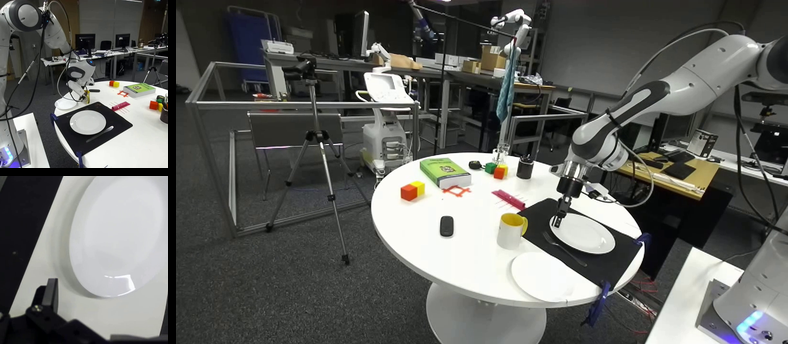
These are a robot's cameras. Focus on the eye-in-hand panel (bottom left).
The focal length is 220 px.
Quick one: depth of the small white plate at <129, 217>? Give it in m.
0.298 m.
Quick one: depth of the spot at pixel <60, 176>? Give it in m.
0.225 m.
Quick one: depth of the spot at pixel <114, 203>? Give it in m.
0.276 m.
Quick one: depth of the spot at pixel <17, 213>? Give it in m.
0.215 m.
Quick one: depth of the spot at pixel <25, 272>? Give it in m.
0.247 m.
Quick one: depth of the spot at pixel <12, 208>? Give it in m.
0.211 m.
